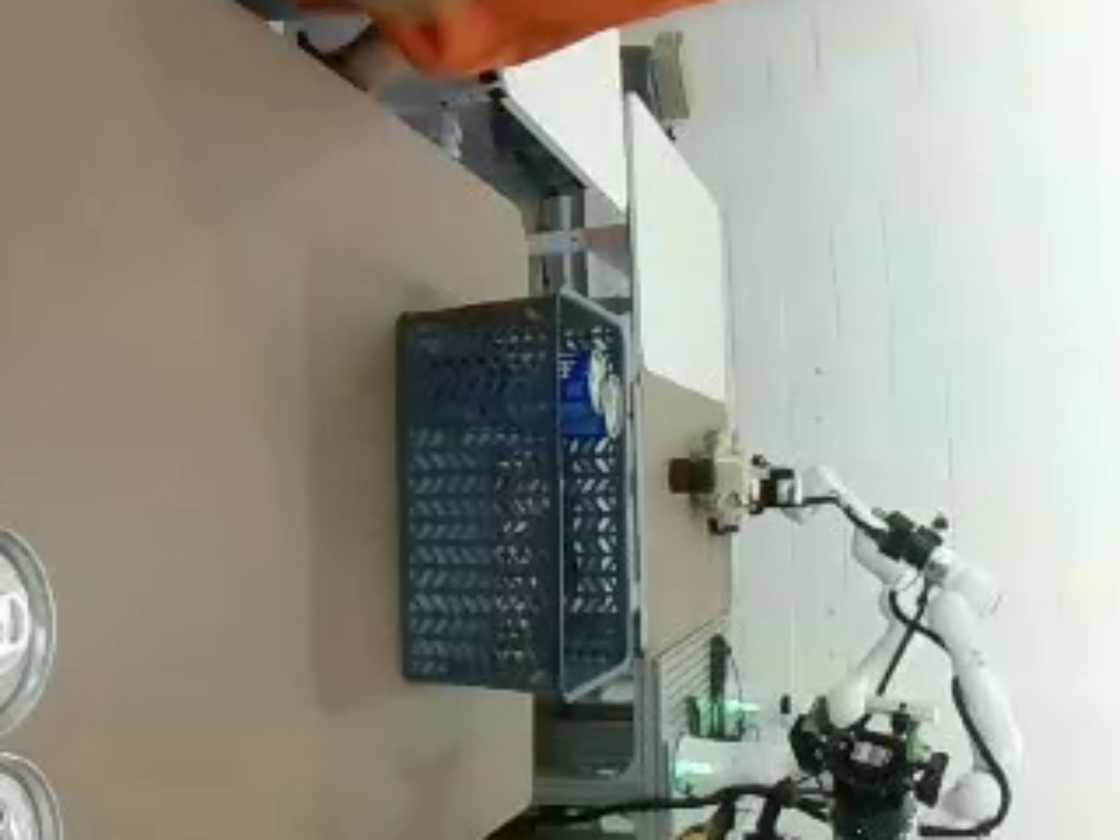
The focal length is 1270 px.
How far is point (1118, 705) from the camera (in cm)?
369.8
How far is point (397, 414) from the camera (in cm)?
93.5
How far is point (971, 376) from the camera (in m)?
3.923
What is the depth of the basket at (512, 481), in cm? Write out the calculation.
Real size: about 27.7 cm
Edge pixels: (513, 303), (519, 691)
Size in the image = sqrt((519 - 513)^2 + (691 - 303)^2) = 388 px
Depth = focal length * real size / size in the image = 1270 * 27.7 / 388 = 90.7 cm
